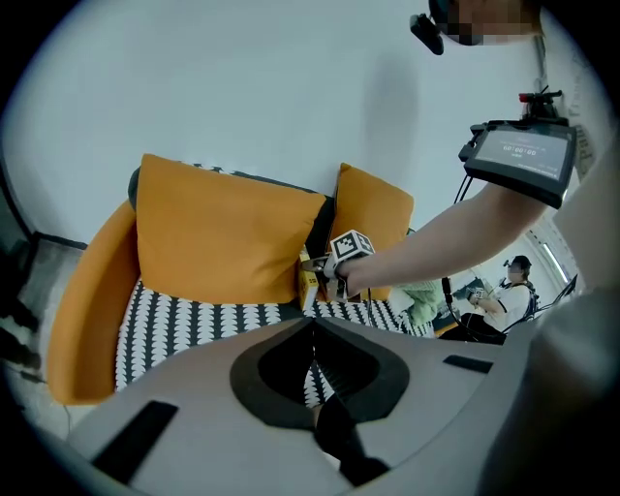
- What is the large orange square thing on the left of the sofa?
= A cushion
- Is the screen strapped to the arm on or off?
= On
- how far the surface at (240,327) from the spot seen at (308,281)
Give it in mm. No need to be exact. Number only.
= 223
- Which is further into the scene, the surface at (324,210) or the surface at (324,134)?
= surface at (324,210)
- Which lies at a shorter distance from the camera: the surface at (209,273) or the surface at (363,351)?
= surface at (363,351)
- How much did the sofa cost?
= Can't tell from the photo
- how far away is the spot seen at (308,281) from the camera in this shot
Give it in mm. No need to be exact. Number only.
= 388
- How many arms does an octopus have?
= An octopus has eight arms.
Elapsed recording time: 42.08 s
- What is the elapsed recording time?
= The elapsed recording time is 42.08 s.
